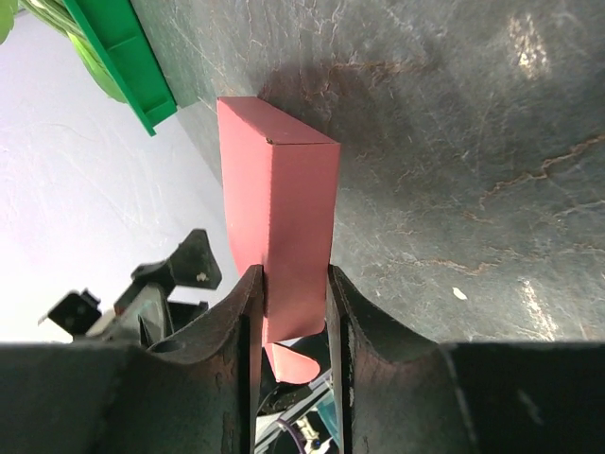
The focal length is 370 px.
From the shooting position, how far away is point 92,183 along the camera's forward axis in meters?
0.726

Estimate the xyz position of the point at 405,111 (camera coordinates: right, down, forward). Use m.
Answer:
(0.033, -0.036, 0.115)

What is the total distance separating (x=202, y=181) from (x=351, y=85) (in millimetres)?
690

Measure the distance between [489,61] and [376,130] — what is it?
0.057 metres

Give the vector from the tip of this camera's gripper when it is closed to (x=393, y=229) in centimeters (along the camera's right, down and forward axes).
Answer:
(4.5, -1.7, 2.3)

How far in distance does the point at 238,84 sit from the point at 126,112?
1.941ft

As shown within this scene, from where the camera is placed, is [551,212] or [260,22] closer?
[551,212]

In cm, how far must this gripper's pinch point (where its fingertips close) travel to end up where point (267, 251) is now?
2.1

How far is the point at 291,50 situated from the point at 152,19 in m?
0.285

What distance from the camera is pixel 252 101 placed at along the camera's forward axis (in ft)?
0.680

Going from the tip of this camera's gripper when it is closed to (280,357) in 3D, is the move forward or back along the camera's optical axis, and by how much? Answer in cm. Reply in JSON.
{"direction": "forward", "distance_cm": 2.3}

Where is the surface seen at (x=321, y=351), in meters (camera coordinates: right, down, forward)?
(0.019, 0.110, 0.327)

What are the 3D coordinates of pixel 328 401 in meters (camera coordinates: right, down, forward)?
(0.066, 0.413, 0.875)

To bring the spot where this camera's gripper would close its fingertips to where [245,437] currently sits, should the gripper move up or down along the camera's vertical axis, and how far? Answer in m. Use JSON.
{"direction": "down", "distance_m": 0.030}

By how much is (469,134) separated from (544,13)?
0.035 metres

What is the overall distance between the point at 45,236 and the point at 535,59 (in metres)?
0.838

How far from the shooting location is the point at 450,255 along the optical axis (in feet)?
0.467

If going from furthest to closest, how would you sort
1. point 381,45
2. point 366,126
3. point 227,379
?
point 366,126
point 381,45
point 227,379

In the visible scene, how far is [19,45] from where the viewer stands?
26.65 inches

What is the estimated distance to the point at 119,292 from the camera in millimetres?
752

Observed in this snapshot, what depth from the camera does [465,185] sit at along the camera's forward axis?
0.111m

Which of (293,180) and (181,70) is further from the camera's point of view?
(181,70)

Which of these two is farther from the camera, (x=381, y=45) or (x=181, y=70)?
(x=181, y=70)

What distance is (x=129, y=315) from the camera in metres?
0.299

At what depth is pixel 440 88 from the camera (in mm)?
97

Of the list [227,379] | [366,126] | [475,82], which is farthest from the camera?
[366,126]

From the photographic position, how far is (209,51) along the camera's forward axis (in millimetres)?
259
